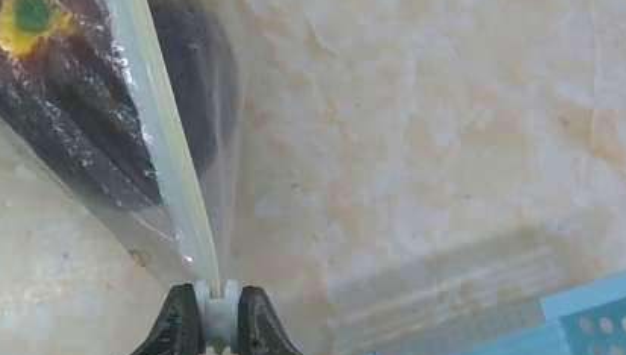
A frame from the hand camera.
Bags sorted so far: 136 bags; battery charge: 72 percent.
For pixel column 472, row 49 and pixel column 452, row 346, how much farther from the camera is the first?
12.8 cm
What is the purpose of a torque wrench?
A torque wrench is used to tighten fasteners to a specified torque.
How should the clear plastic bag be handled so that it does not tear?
Grip it gently; avoid sharp pulls.
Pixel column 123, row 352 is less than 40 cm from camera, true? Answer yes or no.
Yes
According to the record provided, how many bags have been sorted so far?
136 bags
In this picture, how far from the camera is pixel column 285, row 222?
36.4 cm
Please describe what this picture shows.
A gripper is positioned at the edge of a clear plastic bag holding dark purplish items, on a cream marbled surface with part of a light blue perforated container at the lower right.
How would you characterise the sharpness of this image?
The image is somewhat soft and lacks fine detail.
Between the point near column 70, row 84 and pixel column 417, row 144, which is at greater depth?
Pixel column 417, row 144
